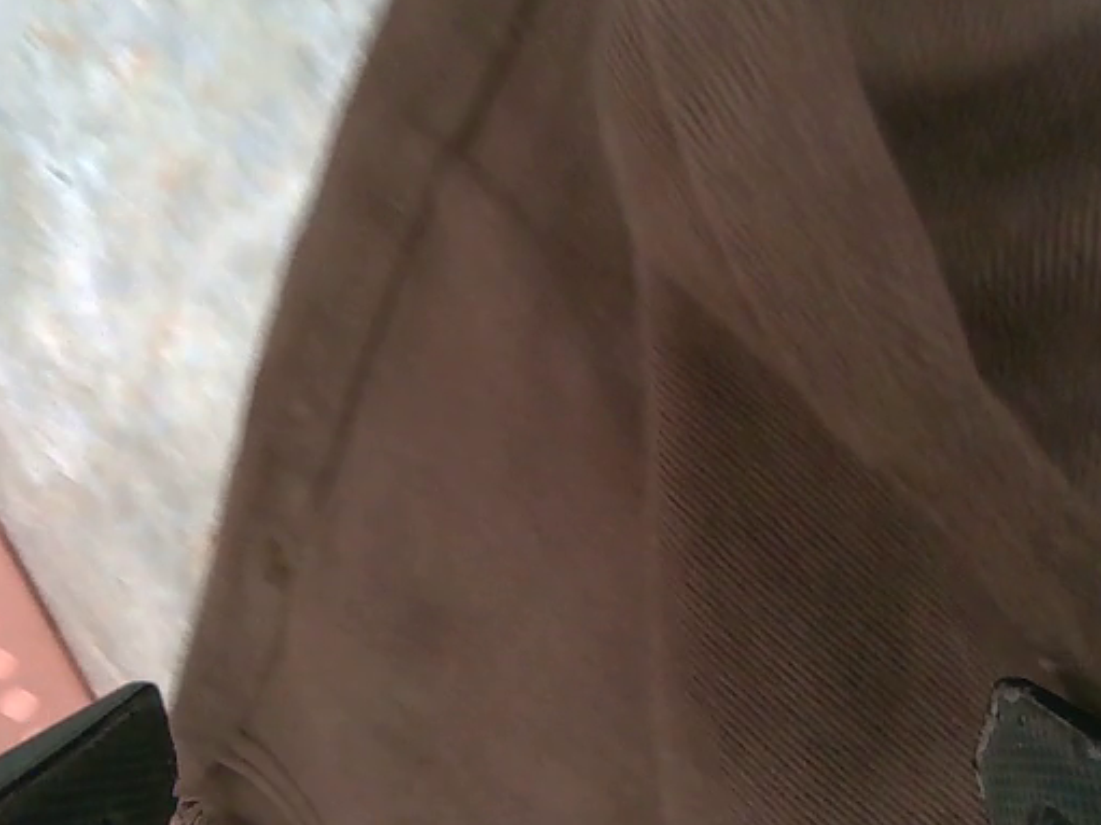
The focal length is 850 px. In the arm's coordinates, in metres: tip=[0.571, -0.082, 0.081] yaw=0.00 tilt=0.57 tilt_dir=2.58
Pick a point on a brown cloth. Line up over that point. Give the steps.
Brown cloth: pixel (740, 453)
Going straight down, the gripper lands at: (689, 621)
Error right in the picture ≈ 0.006 m
Error up in the picture ≈ 0.025 m
Picture right, in the arm's axes = (cos(yaw), sin(yaw)) = (cos(0.00), sin(0.00)) = (1.000, 0.000)
Picture up, in the arm's axes = (-sin(yaw), cos(yaw)) = (0.000, 1.000)
Move = error right × picture right + error up × picture up = 0.006 × (1.000, 0.000) + 0.025 × (0.000, 1.000) = (0.006, 0.025) m
Goal = tip + move = (0.571, -0.082) + (0.006, 0.025) = (0.577, -0.057) m
Length of the move = √(0.006² + 0.025²) = 0.026 m
Lined up before the move (within 0.02 m)? 0.026 ≥ 0.02, so no
